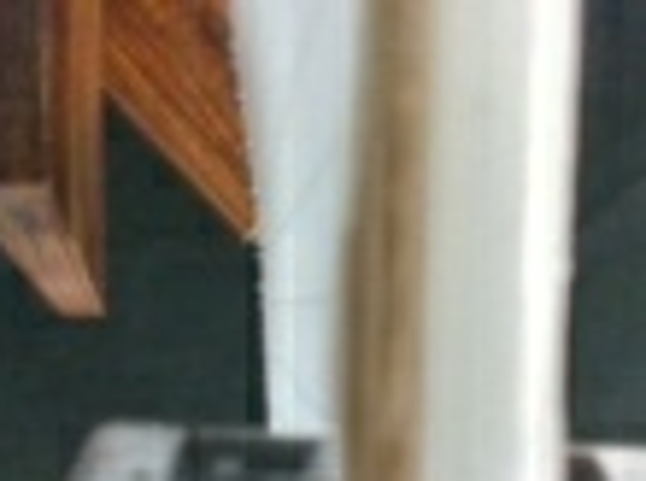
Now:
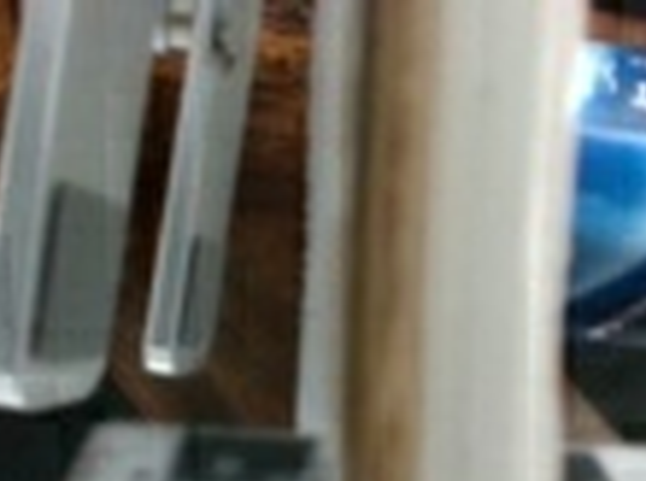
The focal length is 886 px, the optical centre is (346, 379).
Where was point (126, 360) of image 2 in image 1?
out of view
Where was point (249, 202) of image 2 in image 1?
out of view
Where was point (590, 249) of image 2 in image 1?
out of view
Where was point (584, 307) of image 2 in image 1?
out of view
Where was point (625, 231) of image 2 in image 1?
out of view
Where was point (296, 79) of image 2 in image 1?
out of view
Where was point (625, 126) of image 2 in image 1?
out of view
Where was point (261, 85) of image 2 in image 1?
out of view
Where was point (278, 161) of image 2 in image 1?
out of view
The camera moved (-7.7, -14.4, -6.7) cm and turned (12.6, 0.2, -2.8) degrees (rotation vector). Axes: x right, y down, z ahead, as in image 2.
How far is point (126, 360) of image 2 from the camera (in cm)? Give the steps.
In image 1: out of view, so can't triangulate
Estimated depth ≈ 36.2 cm
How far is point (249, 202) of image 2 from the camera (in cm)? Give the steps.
In image 1: out of view, so can't triangulate
Estimated depth ≈ 36.4 cm
